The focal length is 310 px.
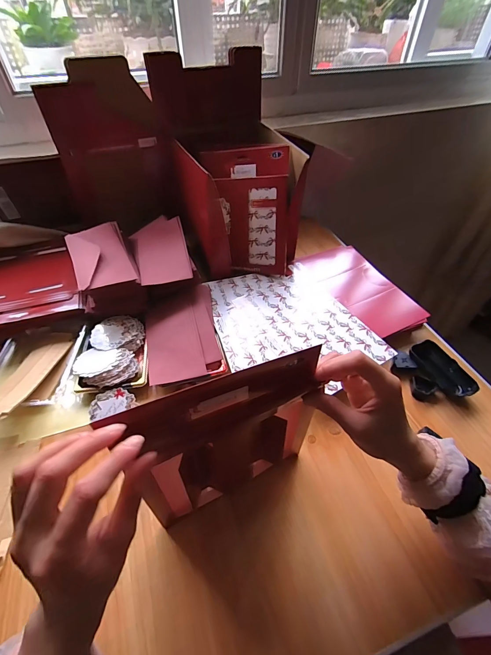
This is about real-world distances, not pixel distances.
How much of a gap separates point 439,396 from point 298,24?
0.813m

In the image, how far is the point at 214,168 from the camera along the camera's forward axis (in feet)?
2.135

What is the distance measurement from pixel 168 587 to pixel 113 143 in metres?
0.747

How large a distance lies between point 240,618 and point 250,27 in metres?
1.525

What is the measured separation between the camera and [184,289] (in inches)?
23.55

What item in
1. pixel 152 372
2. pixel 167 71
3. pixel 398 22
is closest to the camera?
pixel 152 372

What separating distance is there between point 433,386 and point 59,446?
0.527m

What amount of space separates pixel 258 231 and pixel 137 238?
259 mm

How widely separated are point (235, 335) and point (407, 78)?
103.3 centimetres

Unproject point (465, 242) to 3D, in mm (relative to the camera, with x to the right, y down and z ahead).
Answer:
(916, -352, 1303)

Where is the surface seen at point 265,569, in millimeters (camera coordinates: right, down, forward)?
(23, 276, 357)

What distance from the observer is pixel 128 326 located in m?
0.571

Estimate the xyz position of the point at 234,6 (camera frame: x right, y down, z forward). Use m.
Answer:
(-0.037, -1.065, 1.040)

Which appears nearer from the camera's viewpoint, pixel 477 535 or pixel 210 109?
pixel 477 535

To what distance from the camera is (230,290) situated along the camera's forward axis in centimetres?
63.5

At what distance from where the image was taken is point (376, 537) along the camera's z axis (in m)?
0.375

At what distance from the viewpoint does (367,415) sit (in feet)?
0.974

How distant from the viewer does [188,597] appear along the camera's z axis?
339 millimetres

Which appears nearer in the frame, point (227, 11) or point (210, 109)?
point (210, 109)

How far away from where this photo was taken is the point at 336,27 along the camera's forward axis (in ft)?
3.746

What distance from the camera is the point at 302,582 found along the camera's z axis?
13.69 inches

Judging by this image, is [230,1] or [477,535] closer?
[477,535]

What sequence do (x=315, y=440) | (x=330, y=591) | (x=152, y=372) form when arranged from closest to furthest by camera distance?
(x=330, y=591) → (x=315, y=440) → (x=152, y=372)
